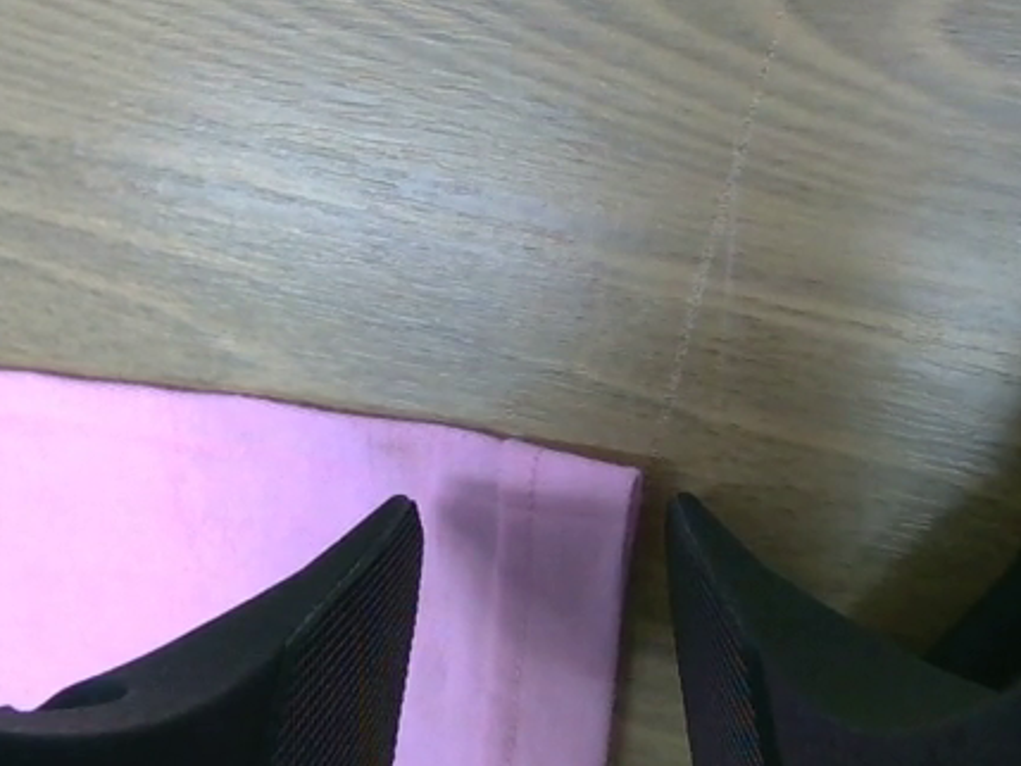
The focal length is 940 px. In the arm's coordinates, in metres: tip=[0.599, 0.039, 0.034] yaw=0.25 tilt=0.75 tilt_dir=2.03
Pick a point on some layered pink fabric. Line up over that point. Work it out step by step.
Layered pink fabric: at (22, 531)
Spot straight below the gripper: (551, 506)
Error right in the picture ≈ -0.106 m
Error up in the picture ≈ -0.010 m
Picture right, in the arm's axes = (cos(yaw), sin(yaw)) = (cos(0.25), sin(0.25)) = (0.969, 0.247)
Picture up, in the arm's axes = (-sin(yaw), cos(yaw)) = (-0.247, 0.969)
Move = error right × picture right + error up × picture up = -0.106 × (0.969, 0.247) + (-0.010) × (-0.247, 0.969) = (-0.100, -0.036) m
Target = tip + move = (0.599, 0.039) + (-0.100, -0.036) = (0.499, 0.003) m
Length of the move = √((-0.100)² + (-0.036)²) = 0.106 m
Lined up already (within 0.02 m)? 0.106 ≥ 0.02, so no
